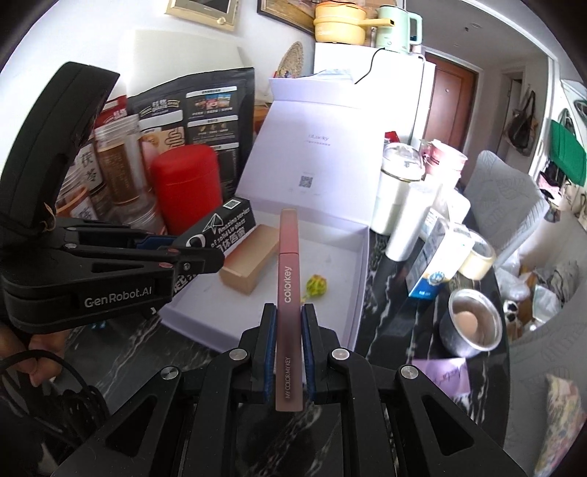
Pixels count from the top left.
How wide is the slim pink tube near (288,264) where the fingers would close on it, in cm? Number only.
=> 1.2
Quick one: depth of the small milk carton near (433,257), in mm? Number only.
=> 245
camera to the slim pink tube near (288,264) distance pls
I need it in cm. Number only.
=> 13.6
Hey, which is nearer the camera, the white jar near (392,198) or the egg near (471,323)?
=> egg
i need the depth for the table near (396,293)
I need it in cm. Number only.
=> 30.1
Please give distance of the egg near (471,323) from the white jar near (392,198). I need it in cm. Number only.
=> 23.0
